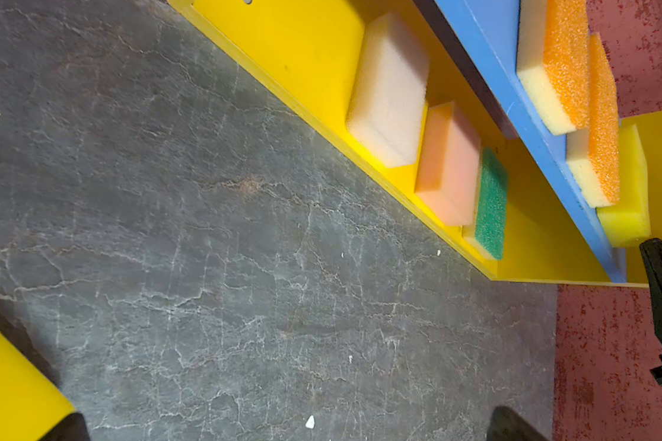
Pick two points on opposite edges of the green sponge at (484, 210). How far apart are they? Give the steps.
Physical span: about 12.3 cm
Edge pixels: (481, 254), (490, 148)
Span in pixels = sqrt((490 - 481)^2 + (254 - 148)^2) = 106 px
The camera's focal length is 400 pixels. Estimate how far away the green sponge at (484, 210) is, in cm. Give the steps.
Distance from the camera = focal length * physical span / span in pixels = 400 * 12.3 / 106 = 46.4 cm
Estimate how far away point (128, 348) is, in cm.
21.1
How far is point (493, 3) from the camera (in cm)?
21.6
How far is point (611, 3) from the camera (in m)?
0.473
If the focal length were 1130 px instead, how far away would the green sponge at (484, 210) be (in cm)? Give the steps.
Distance from the camera = focal length * physical span / span in pixels = 1130 * 12.3 / 106 = 131.1 cm
